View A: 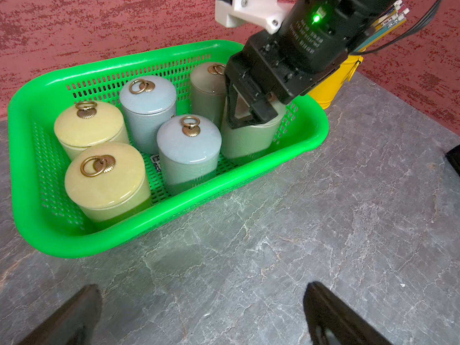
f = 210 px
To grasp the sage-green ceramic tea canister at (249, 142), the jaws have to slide right.
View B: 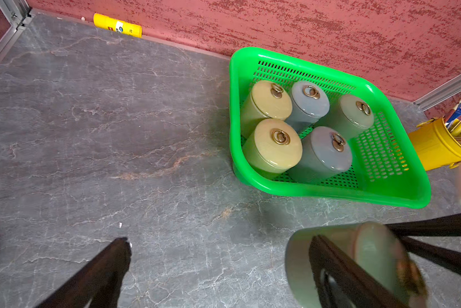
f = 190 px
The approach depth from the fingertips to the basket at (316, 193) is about 135 mm.
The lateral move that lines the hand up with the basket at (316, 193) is 131 mm to the right.
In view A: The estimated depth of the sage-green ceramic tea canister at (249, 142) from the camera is 292 mm.
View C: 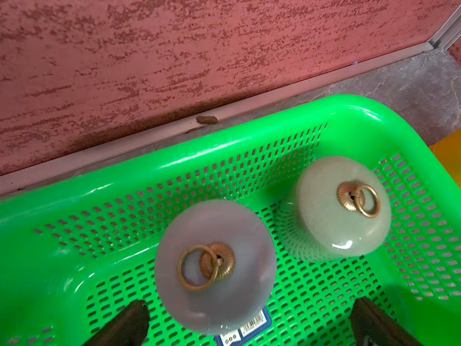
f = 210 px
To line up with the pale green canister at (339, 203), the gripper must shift right.
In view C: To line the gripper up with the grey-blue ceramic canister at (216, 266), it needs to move 20 mm to the left.
